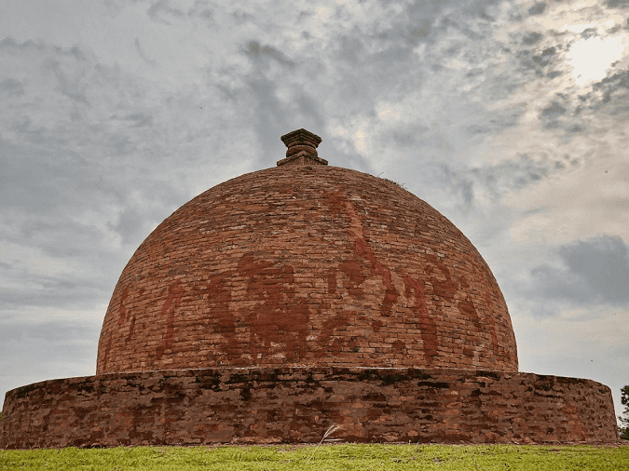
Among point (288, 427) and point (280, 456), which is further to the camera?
point (288, 427)

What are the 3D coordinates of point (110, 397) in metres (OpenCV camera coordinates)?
(-2.71, 2.16, 7.14)

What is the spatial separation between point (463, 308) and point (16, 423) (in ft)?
24.0

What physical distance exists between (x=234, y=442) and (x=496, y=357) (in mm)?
5073

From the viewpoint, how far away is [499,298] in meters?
10.9

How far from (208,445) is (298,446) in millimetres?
1192

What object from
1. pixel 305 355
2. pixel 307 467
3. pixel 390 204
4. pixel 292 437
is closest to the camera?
pixel 307 467

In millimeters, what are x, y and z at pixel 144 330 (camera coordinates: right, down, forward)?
(-2863, 1613, 9108)

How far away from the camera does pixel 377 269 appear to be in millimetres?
8857

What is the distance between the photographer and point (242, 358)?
8017mm

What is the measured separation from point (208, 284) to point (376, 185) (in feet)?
13.8

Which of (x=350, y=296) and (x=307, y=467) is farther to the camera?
(x=350, y=296)

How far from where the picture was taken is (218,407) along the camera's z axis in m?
6.75

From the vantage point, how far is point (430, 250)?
9.74 m

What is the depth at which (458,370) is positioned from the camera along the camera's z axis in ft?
23.6

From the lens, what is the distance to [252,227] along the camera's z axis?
30.8 ft

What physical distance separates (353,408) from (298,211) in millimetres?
3925

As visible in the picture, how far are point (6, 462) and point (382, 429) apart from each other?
4.11m

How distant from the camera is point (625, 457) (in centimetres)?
588

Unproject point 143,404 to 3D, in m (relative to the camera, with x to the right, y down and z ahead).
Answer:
(-2.21, 2.18, 6.96)

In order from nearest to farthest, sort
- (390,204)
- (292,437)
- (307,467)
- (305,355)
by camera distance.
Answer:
(307,467)
(292,437)
(305,355)
(390,204)

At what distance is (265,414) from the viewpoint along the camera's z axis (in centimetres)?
664
